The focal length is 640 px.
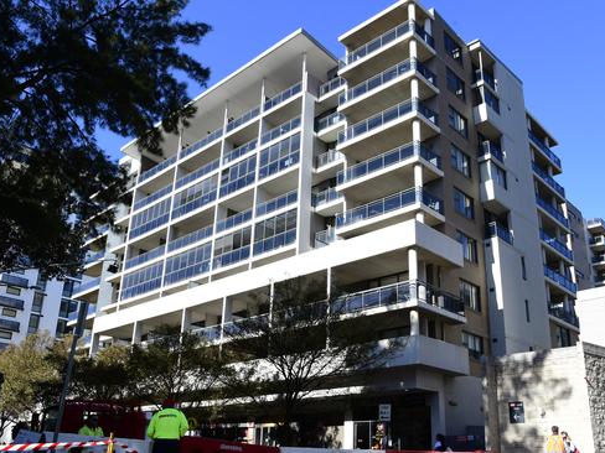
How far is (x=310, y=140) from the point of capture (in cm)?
4190

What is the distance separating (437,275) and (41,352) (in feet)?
101

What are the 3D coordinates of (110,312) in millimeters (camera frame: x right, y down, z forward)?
(-16518, 7445, 55809)

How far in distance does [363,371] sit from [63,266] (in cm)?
1324

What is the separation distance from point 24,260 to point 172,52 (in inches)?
383

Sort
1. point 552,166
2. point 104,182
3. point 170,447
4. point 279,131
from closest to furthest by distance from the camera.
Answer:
1. point 170,447
2. point 104,182
3. point 279,131
4. point 552,166

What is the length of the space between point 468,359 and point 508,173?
51.8 ft

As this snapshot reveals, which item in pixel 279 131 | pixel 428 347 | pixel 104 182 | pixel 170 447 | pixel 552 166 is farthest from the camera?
pixel 552 166

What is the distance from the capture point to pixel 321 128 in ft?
139

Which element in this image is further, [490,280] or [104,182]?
[490,280]

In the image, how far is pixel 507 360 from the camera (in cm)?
2748

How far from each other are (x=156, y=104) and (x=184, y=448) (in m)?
7.32

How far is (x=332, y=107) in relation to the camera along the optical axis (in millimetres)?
43605

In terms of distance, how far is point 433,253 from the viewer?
32097 mm

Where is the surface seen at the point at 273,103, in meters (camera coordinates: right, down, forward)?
(-2.08, -8.88, 45.93)

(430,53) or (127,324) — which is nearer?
(430,53)

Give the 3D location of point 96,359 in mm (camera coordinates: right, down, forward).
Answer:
(-12904, 8348, 40497)

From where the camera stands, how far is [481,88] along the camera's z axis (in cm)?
4303

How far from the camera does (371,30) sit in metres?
41.1

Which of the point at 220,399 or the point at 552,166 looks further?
the point at 552,166

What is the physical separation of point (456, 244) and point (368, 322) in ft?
27.6

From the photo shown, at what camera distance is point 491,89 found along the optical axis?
4414cm

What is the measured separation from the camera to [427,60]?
39.5 m
